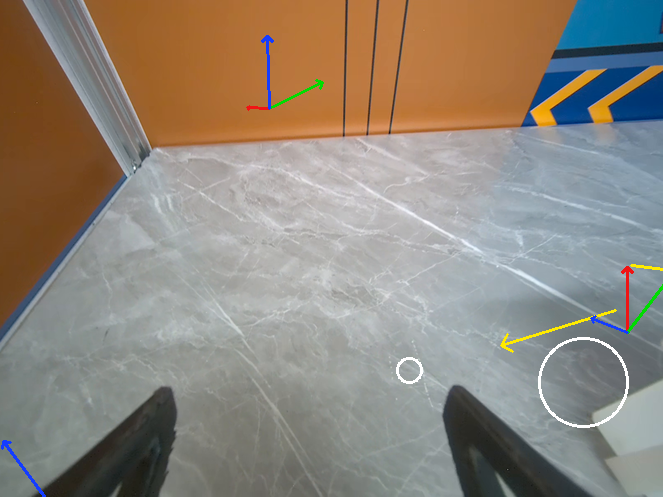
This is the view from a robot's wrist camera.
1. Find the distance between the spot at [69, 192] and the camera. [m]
0.336
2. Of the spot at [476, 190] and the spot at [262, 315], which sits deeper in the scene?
spot at [476, 190]
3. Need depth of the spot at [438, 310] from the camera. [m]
0.223
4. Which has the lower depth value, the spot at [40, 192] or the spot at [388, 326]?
spot at [388, 326]
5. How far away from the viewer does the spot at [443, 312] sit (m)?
0.221
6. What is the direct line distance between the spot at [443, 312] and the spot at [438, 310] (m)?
0.003
